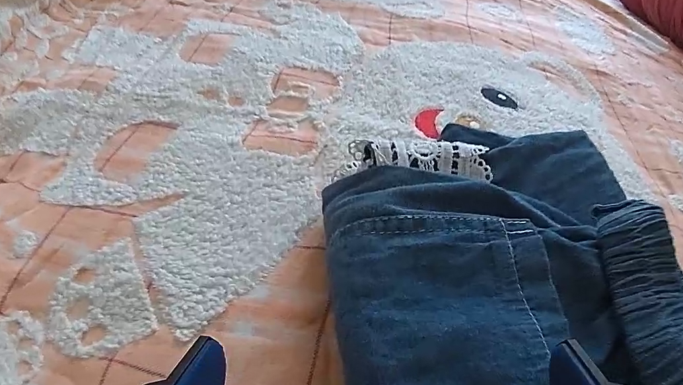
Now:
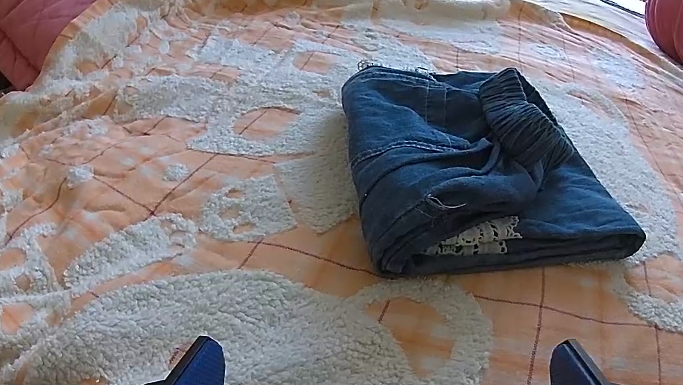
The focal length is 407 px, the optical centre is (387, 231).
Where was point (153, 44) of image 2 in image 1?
[31, 47]
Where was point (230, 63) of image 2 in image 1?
[107, 62]
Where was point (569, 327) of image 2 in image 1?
out of view
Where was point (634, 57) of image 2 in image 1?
[599, 16]
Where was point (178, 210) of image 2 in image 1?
[25, 305]
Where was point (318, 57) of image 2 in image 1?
[212, 41]
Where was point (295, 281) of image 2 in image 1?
out of view
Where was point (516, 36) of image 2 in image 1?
out of view
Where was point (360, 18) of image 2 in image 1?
out of view
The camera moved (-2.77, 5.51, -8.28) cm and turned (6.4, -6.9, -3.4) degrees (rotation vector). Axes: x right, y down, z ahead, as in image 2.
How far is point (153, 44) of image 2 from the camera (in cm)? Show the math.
In image 1: (31, 47)
Lens distortion: too large to triangulate
Depth by eye: about 39.9 cm
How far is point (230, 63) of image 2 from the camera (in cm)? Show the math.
In image 1: (107, 62)
Lens distortion: too large to triangulate
Depth by eye: about 38.5 cm
